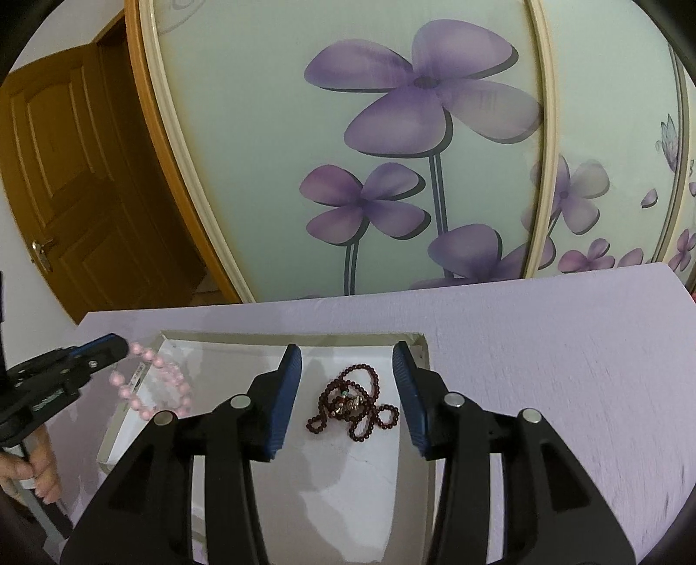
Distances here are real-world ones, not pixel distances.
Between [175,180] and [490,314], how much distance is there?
2.223 ft

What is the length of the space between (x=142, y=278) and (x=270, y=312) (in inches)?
58.52

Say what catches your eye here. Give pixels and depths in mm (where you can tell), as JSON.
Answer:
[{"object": "dark red bead necklace", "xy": [353, 404]}, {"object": "pink bracelet", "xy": [152, 387]}, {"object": "wooden door", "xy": [65, 174]}, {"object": "lilac table", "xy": [544, 370], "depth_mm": 173}]

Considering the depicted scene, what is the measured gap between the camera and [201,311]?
1.064ft

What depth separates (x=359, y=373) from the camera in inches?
8.36

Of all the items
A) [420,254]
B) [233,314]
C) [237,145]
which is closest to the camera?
[233,314]

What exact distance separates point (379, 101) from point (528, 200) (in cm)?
40.3

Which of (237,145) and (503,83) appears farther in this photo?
(237,145)

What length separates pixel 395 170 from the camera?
1.674ft

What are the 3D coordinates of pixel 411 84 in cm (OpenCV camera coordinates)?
(11.8, -36.8, 38.8)

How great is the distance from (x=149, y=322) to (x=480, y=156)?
679 mm

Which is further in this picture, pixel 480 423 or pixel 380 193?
pixel 380 193

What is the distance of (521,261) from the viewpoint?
2.017ft

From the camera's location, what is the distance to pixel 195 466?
0.521 feet

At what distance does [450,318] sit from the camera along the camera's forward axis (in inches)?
9.49

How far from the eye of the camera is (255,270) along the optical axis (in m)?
0.72

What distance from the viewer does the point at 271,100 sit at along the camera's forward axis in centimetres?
42.5

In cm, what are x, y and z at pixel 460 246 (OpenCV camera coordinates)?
(27.7, -8.8, 61.1)
